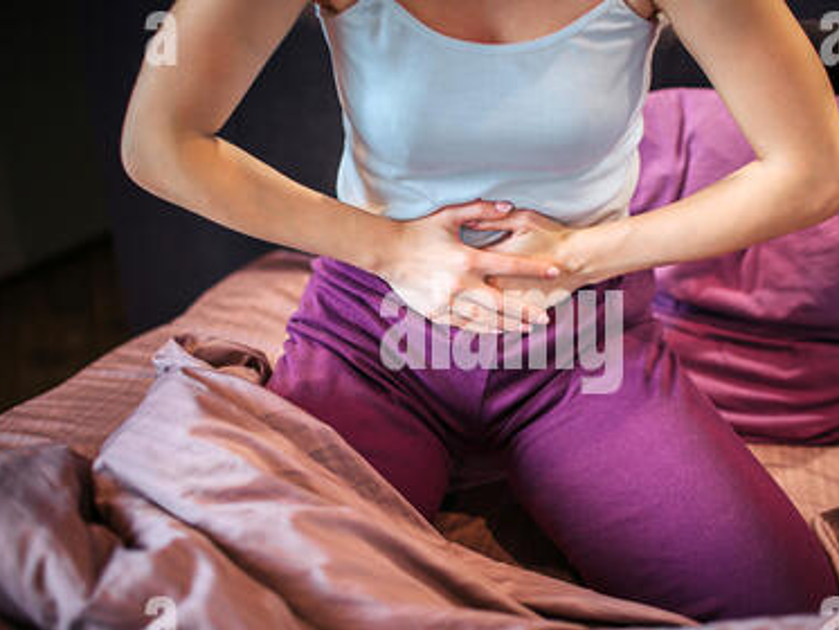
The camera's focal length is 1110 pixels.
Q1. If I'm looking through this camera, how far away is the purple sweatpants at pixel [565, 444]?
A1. Roughly 1.068 metres from the viewpoint.

